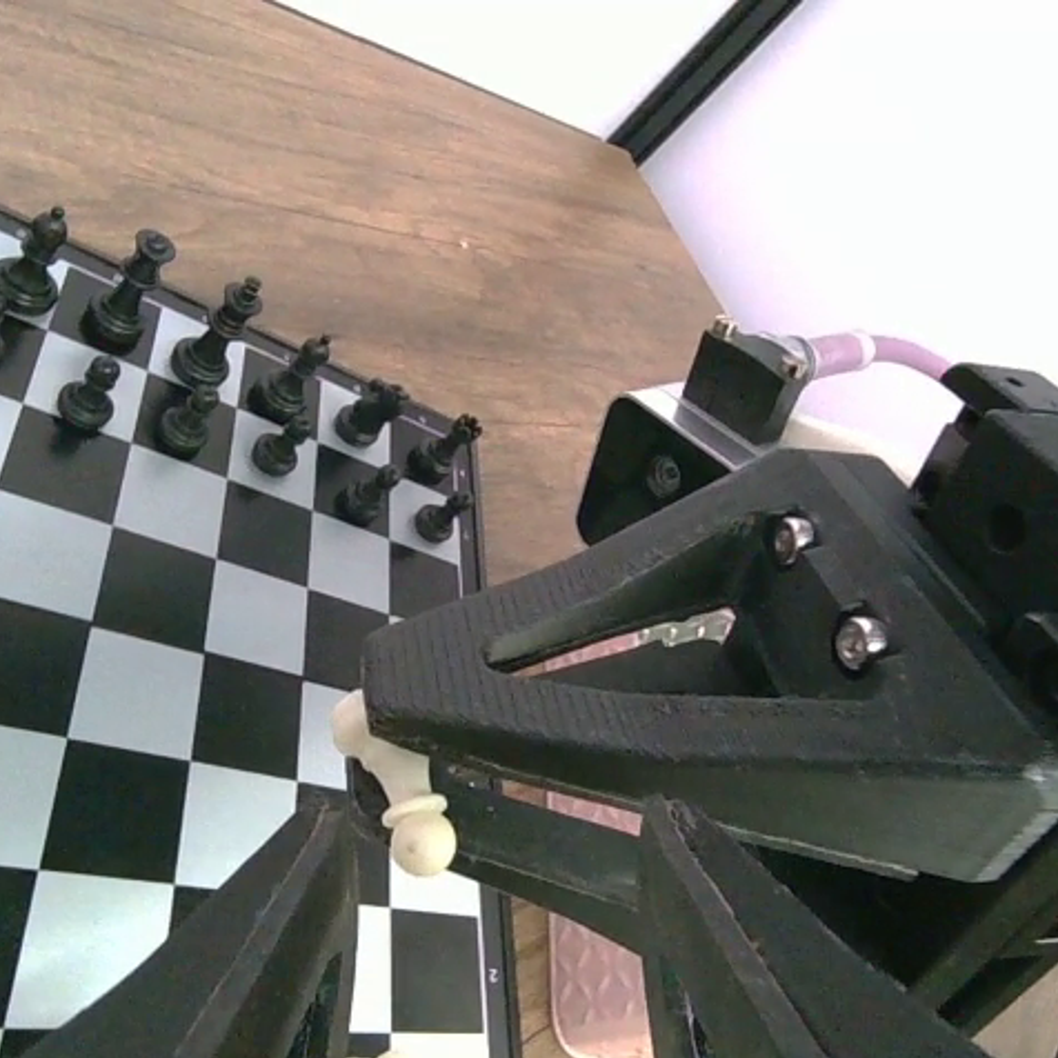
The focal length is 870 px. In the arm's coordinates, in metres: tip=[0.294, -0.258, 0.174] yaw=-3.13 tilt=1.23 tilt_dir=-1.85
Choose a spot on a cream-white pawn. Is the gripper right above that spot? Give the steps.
Cream-white pawn: pixel (423, 834)
Going straight down, the gripper lands at: (70, 1047)
Offset right in the image ≈ 0.001 m
Offset up in the image ≈ 0.008 m
Image right, in the arm's axes = (cos(yaw), sin(yaw)) = (cos(-3.13), sin(-3.13)) = (-1.000, -0.012)
Image up, in the arm's axes = (-sin(yaw), cos(yaw)) = (0.012, -1.000)
Move = offset right × image right + offset up × image up = 0.001 × (-1.000, -0.012) + 0.008 × (0.012, -1.000) = (-0.001, -0.008) m
Goal = tip + move = (0.294, -0.258) + (-0.001, -0.008) = (0.293, -0.266) m
Distance to move = √((-0.001)² + (-0.008)²) = 0.008 m
Lined up (within 0.02 m)? 0.008 < 0.02, so yes
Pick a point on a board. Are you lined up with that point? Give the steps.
Board: pixel (67, 654)
Going straight down, the gripper lands at: (70, 1047)
Offset right in the image ≈ -0.026 m
Offset up in the image ≈ 0.086 m
Image right, in the arm's axes = (cos(yaw), sin(yaw)) = (cos(-3.13), sin(-3.13)) = (-1.000, -0.012)
Image up, in the arm's axes = (-sin(yaw), cos(yaw)) = (0.012, -1.000)
Move = offset right × image right + offset up × image up = -0.026 × (-1.000, -0.012) + 0.086 × (0.012, -1.000) = (0.027, -0.086) m
Goal = tip + move = (0.294, -0.258) + (0.027, -0.086) = (0.321, -0.344) m
Distance to move = √(0.027² + (-0.086)²) = 0.090 m
Lined up (within 0.02 m)? 0.090 ≥ 0.02, so no
